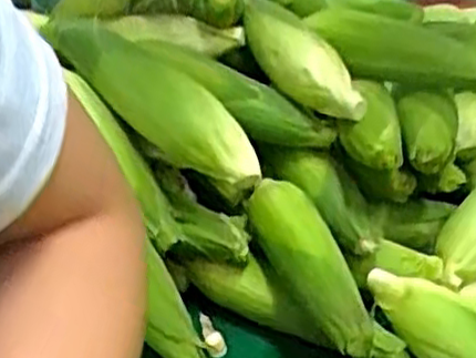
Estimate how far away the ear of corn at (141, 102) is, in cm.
74.5
